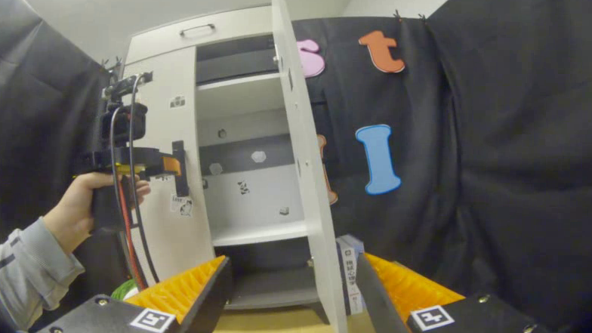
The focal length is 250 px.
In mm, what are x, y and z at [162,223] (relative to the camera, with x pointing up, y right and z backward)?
(-116, -235, -371)

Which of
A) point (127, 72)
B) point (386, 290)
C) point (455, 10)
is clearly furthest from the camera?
point (455, 10)

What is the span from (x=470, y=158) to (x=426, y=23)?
57.7 cm

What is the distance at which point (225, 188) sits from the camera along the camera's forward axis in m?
0.592

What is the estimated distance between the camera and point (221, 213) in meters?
0.585

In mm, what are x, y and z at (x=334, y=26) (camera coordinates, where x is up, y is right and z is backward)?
(539, 135, -690)

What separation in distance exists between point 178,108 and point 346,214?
0.511 meters

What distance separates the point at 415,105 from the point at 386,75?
136 millimetres

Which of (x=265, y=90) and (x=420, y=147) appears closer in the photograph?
(x=265, y=90)

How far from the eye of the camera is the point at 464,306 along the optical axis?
0.210 ft

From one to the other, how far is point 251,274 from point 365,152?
0.481 meters

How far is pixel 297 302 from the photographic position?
0.397 m

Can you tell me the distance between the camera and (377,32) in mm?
669

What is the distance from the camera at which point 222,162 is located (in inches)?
23.50

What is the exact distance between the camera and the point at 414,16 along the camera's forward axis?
743mm

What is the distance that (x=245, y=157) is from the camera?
0.600m

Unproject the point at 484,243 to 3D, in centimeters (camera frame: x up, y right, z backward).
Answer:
(-28.0, 58.9, -55.1)

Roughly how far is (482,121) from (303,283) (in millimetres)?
675

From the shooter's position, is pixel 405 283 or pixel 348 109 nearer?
pixel 405 283

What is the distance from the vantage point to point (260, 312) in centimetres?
47.3

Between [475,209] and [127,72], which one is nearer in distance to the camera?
[127,72]

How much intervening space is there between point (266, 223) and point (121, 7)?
5.897 feet

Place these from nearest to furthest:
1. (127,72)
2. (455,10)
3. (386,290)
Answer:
1. (386,290)
2. (127,72)
3. (455,10)
